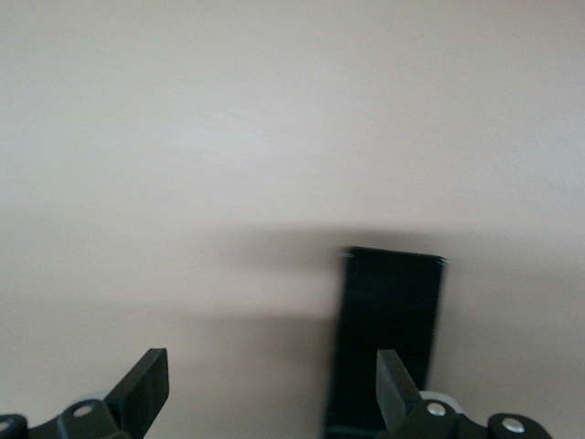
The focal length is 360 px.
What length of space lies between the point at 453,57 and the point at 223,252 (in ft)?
0.690

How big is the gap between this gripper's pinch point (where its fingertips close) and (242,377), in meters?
0.120

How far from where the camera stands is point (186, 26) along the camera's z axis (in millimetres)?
244

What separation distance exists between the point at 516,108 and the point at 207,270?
0.804ft

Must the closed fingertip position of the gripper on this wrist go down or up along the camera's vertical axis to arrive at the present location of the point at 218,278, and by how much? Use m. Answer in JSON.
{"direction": "up", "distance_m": 0.022}

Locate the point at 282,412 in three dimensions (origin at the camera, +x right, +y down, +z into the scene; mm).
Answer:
(-10, 144, 269)

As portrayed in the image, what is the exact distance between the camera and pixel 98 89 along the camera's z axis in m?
0.250

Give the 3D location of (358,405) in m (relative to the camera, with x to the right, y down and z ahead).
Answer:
(0.044, 0.126, 0.243)

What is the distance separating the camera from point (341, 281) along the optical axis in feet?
0.809

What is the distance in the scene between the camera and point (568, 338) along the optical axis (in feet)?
0.839

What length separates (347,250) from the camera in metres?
0.242

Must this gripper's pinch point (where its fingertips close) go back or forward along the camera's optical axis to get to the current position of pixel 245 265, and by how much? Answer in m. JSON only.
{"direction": "forward", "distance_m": 0.095}

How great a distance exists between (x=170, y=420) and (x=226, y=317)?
3.74 inches

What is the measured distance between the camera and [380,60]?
0.241 m

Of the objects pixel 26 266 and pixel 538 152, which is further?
pixel 26 266

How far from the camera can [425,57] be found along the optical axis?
0.240m

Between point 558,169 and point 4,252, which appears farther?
point 4,252

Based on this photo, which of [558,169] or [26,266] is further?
[26,266]

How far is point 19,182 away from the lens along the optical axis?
25.9 cm

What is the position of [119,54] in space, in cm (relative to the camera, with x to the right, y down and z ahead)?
(-12.4, -11.9, 24.8)

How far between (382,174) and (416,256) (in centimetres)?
6.1

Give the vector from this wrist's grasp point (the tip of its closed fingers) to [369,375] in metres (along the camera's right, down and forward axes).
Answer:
(0.061, 0.042, 0.077)

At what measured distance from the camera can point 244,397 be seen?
269mm

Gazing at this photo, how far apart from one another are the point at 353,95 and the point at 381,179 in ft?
0.201

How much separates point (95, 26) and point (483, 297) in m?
0.337
